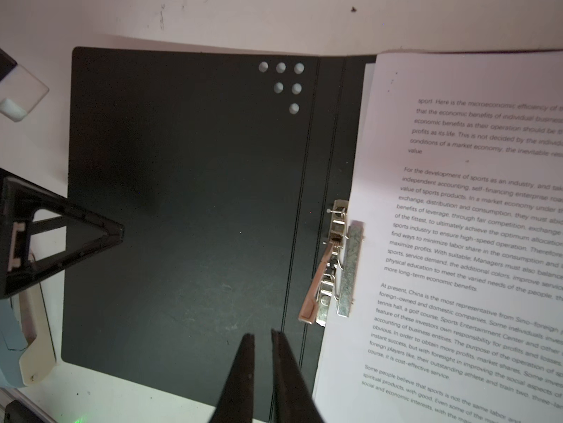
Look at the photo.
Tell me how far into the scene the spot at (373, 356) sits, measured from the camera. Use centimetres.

19.8

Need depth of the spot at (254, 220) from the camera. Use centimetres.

21.3

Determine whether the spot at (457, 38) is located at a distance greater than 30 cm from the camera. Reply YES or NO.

NO

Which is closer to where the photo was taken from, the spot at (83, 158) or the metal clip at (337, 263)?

metal clip at (337, 263)

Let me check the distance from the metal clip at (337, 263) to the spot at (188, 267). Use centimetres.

14.4

